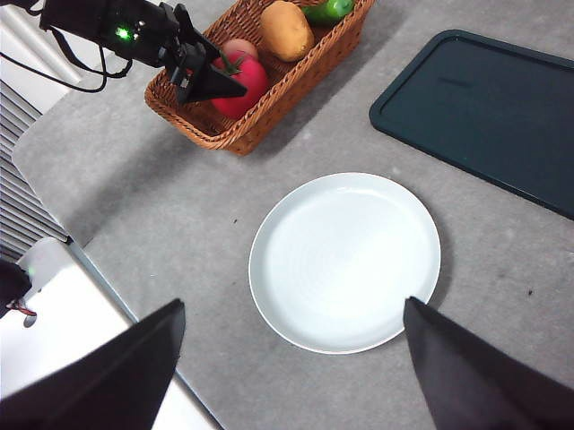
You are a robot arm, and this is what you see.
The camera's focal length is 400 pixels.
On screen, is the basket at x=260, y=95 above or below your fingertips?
above
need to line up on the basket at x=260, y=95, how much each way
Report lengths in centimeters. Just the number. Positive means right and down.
(-4.1, -2.9)
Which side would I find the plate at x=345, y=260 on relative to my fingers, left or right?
right
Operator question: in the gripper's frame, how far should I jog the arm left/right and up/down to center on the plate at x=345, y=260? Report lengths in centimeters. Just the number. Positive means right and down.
(5.0, 11.3)
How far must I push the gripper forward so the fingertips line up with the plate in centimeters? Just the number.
24.7
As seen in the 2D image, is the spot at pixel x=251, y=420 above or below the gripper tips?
below
